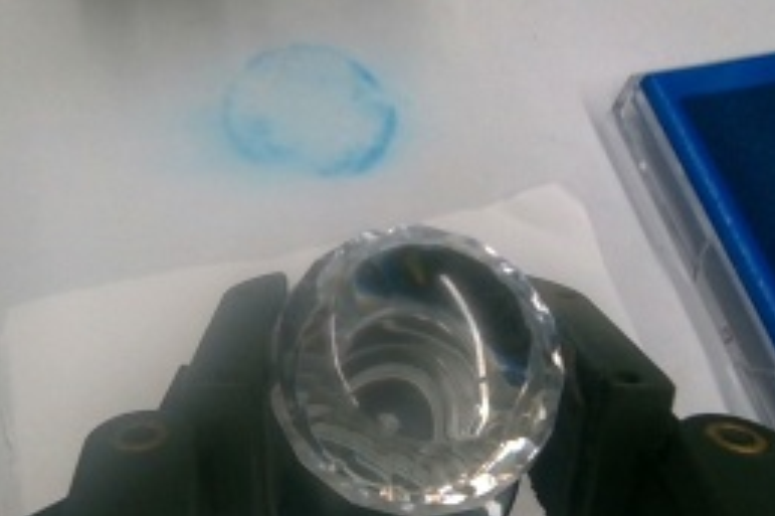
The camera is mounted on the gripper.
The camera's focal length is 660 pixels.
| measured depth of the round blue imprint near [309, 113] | 18.4 cm. |
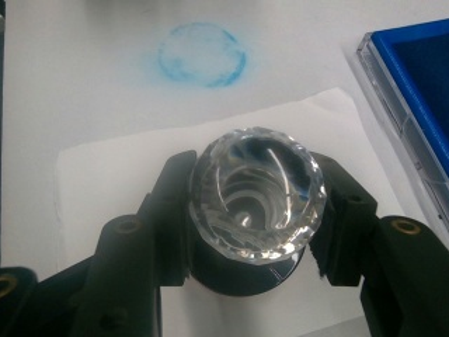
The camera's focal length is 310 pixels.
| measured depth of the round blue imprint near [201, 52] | 17.0 cm. |
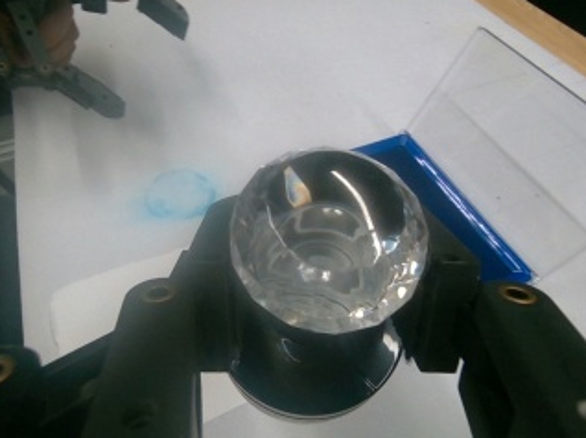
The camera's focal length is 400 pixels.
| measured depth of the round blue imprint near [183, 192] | 27.9 cm. |
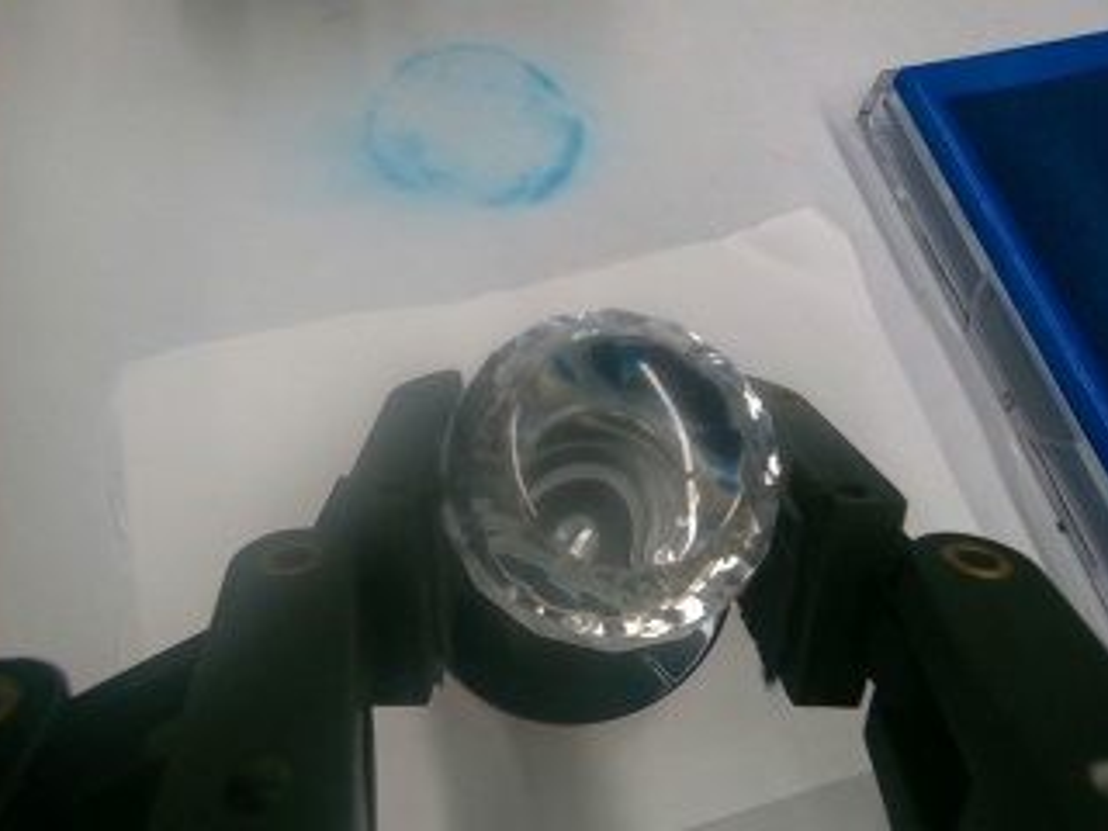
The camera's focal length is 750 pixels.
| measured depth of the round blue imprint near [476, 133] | 16.7 cm. |
